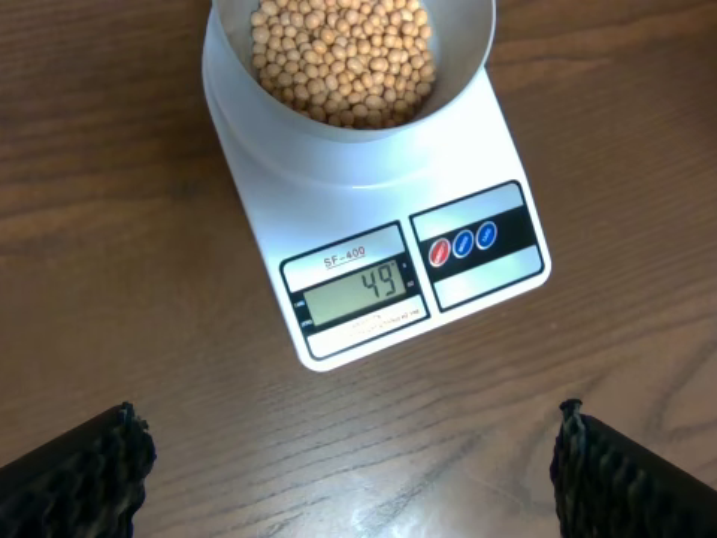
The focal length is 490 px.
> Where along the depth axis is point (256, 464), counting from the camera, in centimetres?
roughly 25.7 centimetres
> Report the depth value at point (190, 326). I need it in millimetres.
roughly 258 millimetres
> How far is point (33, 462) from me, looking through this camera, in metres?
roughly 0.069 metres
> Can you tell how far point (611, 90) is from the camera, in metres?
roughly 0.312 metres
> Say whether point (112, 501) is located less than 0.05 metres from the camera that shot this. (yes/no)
no
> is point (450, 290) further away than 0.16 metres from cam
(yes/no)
yes
